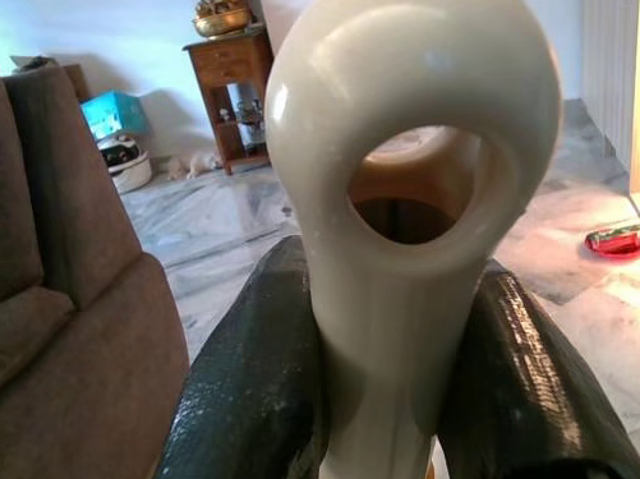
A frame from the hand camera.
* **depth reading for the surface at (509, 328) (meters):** 0.070
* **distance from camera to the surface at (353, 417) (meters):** 0.075
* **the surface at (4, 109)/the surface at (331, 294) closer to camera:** surface at (331, 294)
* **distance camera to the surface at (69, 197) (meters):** 0.852
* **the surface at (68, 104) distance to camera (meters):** 0.864
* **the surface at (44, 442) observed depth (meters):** 0.789
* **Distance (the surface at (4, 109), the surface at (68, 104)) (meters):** 0.096
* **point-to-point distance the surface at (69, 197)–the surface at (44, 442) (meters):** 0.370
